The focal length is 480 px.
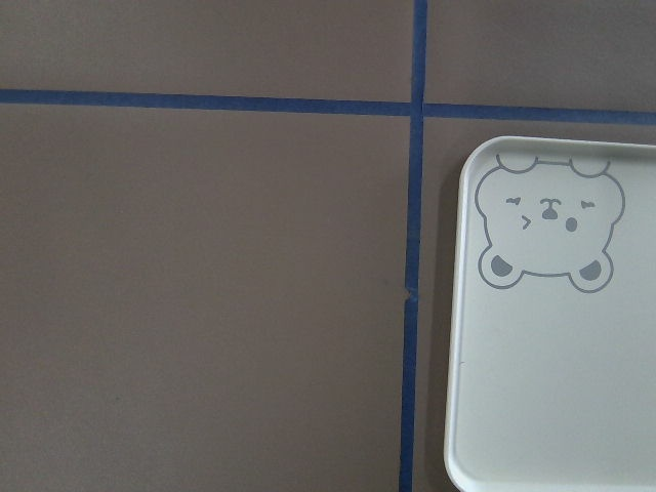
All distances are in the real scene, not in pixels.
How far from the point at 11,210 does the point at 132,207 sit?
0.286 ft

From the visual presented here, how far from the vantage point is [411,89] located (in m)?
0.35

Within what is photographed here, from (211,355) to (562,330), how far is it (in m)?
0.26

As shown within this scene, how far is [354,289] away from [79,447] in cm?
23.4

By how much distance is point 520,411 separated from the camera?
1.165 ft

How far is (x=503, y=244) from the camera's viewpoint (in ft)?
1.16

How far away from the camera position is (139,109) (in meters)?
0.34

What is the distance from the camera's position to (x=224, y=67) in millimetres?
345

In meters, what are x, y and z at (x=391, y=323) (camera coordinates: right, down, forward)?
(0.046, 0.055, 0.354)

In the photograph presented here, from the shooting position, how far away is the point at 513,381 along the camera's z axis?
35.5 cm

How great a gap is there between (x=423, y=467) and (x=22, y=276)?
32.8 cm

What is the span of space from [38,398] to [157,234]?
149 millimetres

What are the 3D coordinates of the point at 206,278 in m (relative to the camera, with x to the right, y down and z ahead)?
(-0.089, 0.022, 0.349)

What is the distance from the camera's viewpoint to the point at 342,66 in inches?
13.67

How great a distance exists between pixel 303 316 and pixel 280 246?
5.4 centimetres

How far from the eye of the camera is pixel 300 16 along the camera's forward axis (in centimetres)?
34.5

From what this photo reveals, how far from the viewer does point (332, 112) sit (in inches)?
13.70

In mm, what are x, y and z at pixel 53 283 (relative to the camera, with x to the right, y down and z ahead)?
(-200, 25, 346)
